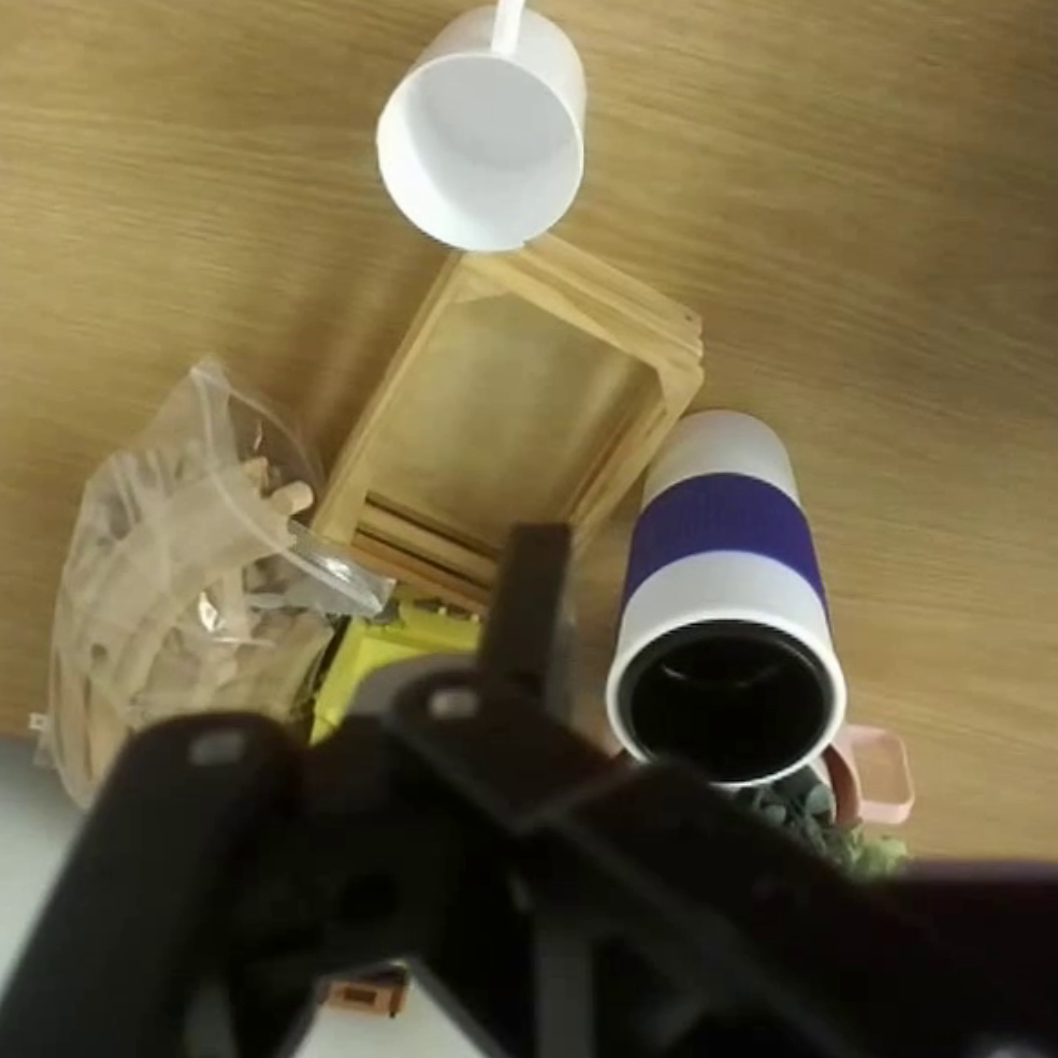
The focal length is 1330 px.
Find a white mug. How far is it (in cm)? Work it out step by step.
Pixel: (480, 120)
Endpoints: (426, 48), (577, 187)
Span in pixels = sqrt((577 - 426)**2 + (187 - 48)**2) = 205 px
Physical span ~ 6.9 cm
Distance from the camera = focal length * physical span / span in pixels = 1330 * 6.9 / 205 = 44.8 cm
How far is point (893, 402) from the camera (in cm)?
61.3
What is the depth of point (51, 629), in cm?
66.2
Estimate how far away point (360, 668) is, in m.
0.623
